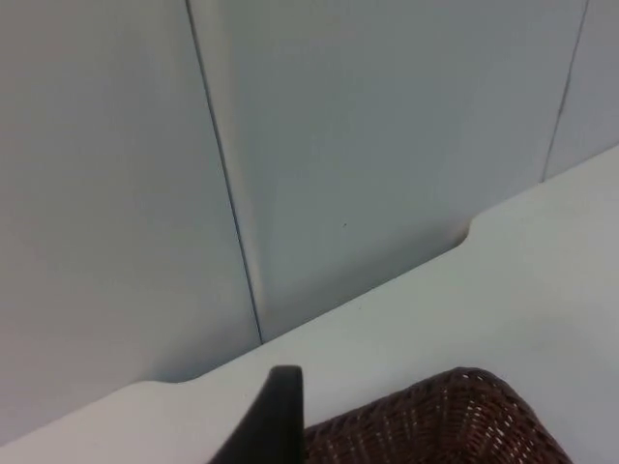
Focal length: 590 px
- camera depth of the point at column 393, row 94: 0.529 meters
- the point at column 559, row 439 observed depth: 0.503 meters
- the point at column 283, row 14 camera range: 0.428 meters
